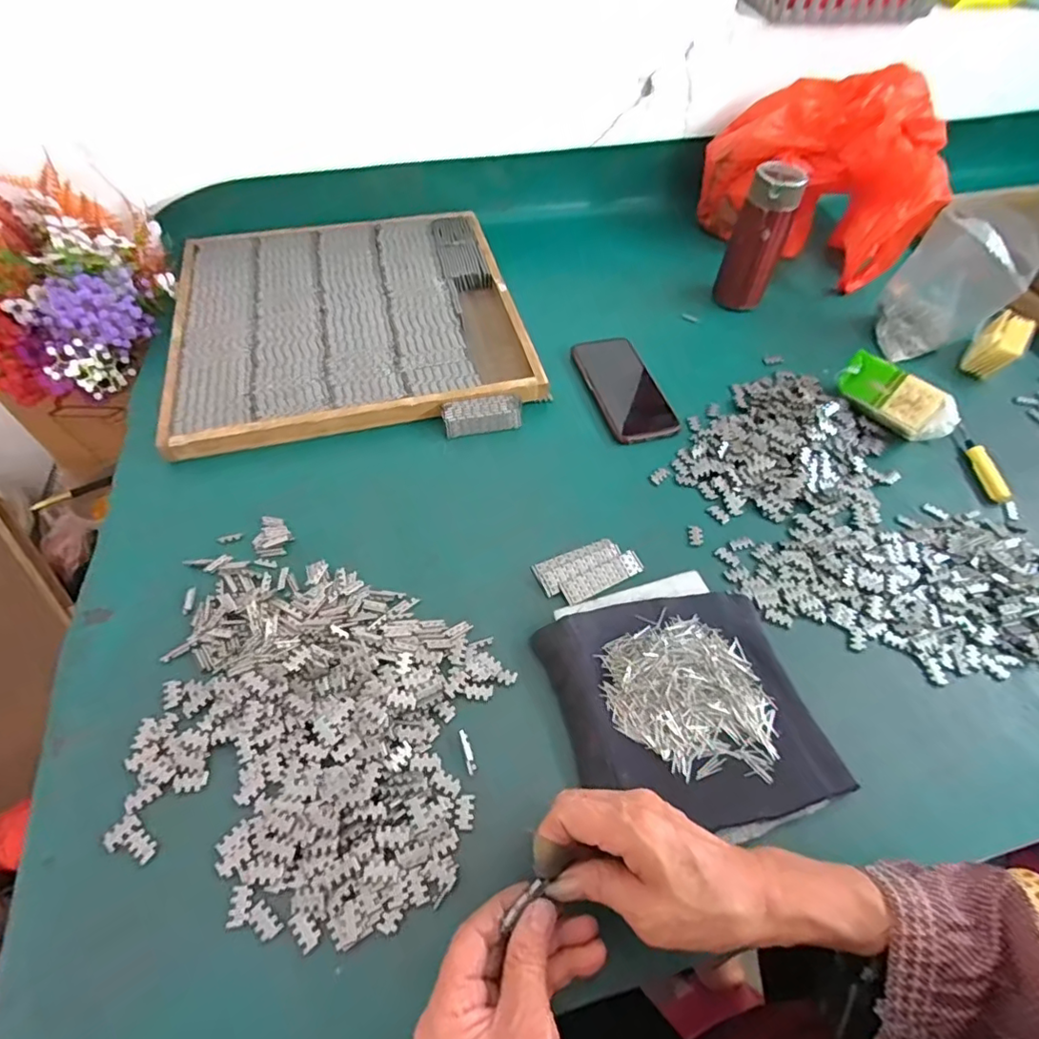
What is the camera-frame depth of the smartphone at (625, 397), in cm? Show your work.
Edge pixels: (599, 340), (652, 440)
Actual span across the view ≈ 13.0 cm
Apparent span = sqrt((652 - 599)^2 + (440 - 340)^2) = 113 px
Focal length ≈ 570 px
Distance from the camera = focal length * actual span / apparent span = 570 * 13.0 / 113 = 65.6 cm
